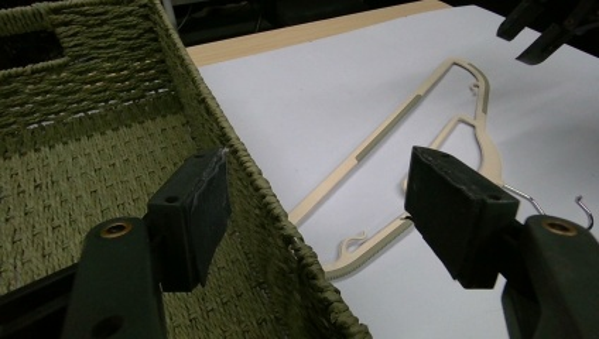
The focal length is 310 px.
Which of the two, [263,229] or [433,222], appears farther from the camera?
[263,229]

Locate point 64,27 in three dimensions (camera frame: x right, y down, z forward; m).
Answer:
(-0.214, -0.130, 0.277)

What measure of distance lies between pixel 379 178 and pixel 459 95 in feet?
0.647

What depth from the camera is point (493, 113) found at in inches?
14.94

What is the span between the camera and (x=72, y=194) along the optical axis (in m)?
0.270

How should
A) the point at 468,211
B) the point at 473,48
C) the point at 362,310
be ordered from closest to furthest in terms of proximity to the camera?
1. the point at 468,211
2. the point at 362,310
3. the point at 473,48

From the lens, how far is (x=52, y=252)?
9.22 inches

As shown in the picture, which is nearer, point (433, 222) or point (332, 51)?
point (433, 222)

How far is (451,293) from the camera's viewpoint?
9.08 inches

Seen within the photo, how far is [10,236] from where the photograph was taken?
241mm

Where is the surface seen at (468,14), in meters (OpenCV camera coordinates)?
(0.319, -0.293, 0.576)

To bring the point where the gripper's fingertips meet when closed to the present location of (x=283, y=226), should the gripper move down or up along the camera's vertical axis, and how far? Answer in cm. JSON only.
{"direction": "down", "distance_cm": 2.9}

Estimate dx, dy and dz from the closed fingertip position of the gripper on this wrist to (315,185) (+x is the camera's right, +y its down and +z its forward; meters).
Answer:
(0.011, 0.020, 0.187)

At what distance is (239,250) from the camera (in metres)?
0.241

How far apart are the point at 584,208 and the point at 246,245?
0.316 metres

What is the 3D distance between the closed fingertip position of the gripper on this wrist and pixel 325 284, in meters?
0.048

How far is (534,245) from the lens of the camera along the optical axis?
0.208ft

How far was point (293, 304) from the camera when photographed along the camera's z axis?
156 mm

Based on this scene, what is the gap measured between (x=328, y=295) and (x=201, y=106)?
148 millimetres

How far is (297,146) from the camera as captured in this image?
0.328 metres

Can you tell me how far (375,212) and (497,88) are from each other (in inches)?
11.43

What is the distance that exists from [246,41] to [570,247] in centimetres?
53.0

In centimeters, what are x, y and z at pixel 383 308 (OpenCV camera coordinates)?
(6.1, 10.1, 22.2)

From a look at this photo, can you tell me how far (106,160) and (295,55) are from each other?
289mm

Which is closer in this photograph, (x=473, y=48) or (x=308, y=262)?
(x=308, y=262)

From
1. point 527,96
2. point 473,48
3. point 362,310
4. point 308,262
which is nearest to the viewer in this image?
point 308,262

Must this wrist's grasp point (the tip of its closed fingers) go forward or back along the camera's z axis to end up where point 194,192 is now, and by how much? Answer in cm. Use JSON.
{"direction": "back", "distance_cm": 3.1}
